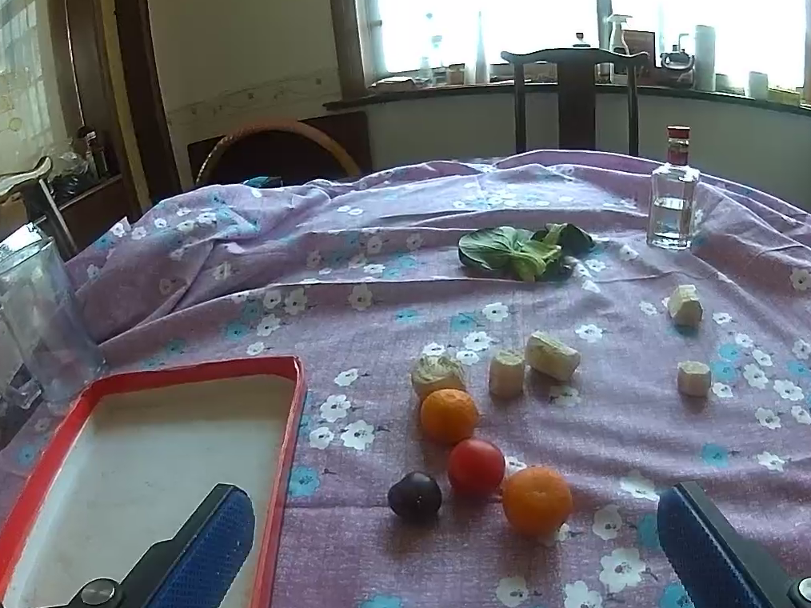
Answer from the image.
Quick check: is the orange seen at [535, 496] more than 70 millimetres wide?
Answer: no
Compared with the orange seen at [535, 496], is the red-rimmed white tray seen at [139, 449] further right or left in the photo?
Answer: left
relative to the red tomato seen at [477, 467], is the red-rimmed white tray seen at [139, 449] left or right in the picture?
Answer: left
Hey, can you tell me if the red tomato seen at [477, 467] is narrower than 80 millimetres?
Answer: yes
